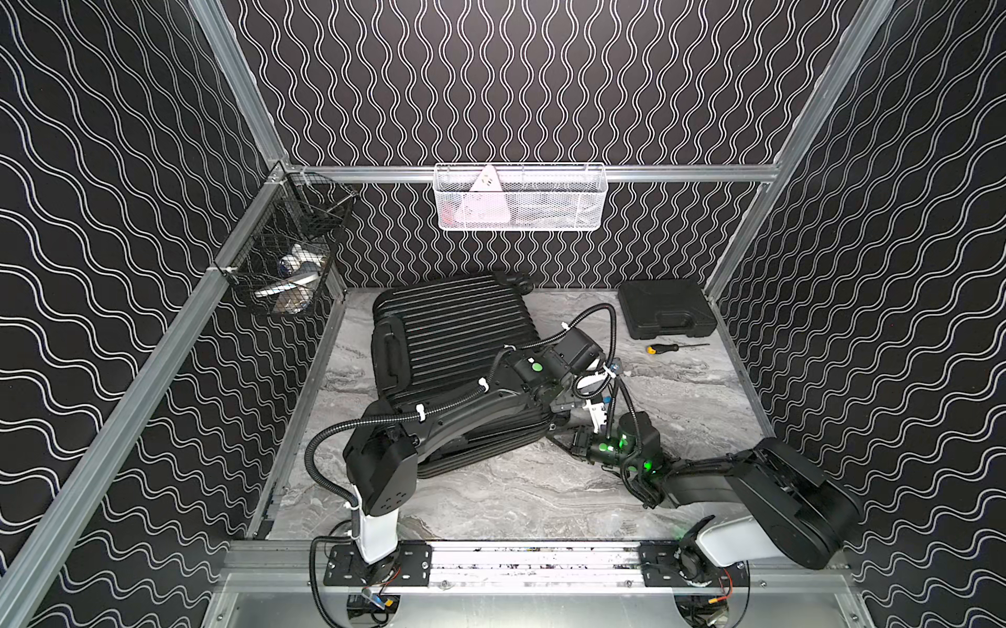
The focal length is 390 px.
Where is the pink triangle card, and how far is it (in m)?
(486, 202), 0.875 m
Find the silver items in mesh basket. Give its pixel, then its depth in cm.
(299, 269), 87.6 cm
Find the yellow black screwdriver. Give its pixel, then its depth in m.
(655, 349), 1.063 m
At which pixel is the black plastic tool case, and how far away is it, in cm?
(675, 306), 109.8 cm
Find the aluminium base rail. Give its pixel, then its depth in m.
(595, 567), 0.771 m
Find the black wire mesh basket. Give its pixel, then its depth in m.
(277, 262), 0.853 m
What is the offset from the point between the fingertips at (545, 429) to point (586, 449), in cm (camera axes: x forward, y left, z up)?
-8.0, -7.0, -1.8
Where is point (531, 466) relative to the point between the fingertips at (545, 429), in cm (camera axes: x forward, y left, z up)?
5.2, 2.7, -9.5
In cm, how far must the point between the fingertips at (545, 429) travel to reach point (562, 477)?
12.9
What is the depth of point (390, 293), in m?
0.927
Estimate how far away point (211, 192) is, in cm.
72.6
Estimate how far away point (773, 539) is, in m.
0.492
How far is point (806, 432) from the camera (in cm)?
87.0
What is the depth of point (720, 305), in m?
1.242
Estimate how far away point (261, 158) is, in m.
0.893
